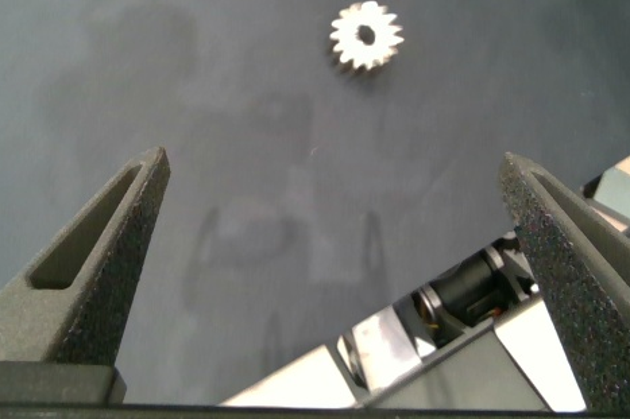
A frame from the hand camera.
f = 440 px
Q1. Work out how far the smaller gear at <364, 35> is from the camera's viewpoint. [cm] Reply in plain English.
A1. The depth of the smaller gear at <364, 35> is 28.2 cm.

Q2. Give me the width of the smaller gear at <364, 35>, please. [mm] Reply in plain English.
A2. The width across the smaller gear at <364, 35> works out to 42 mm.

